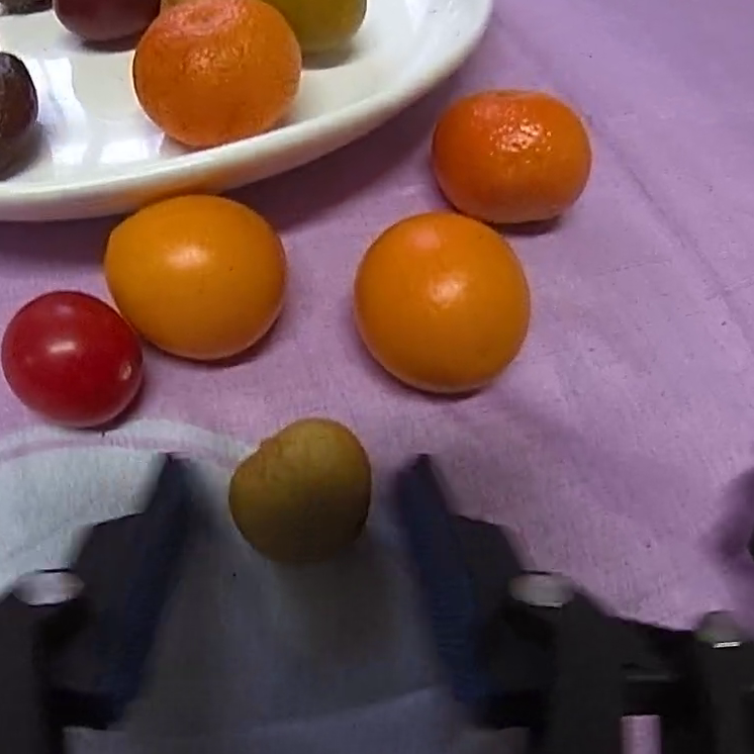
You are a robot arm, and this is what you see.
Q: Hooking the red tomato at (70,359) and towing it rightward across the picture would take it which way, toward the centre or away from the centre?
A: toward the centre
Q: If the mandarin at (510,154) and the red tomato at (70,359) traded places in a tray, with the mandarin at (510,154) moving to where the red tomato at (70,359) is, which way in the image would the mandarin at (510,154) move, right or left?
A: left
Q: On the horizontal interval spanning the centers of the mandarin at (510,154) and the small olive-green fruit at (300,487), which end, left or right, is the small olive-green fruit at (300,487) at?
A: left
